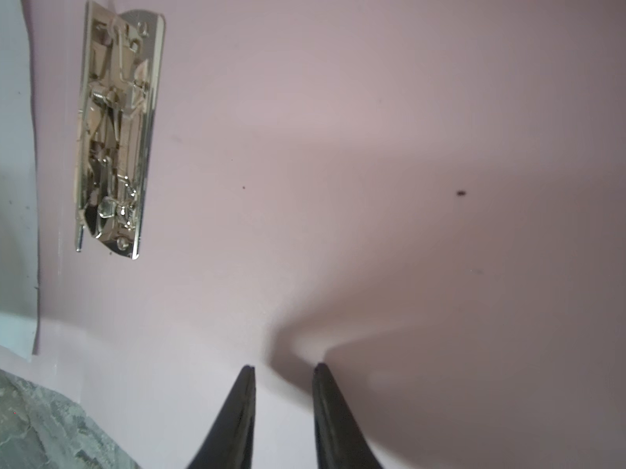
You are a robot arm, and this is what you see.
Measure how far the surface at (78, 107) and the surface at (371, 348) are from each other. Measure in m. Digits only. 0.157
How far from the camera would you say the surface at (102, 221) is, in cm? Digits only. 11.5
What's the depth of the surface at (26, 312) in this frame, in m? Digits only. 0.152
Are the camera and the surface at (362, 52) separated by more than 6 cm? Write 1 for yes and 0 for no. 1
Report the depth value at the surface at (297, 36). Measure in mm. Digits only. 79
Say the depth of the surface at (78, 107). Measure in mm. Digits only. 110
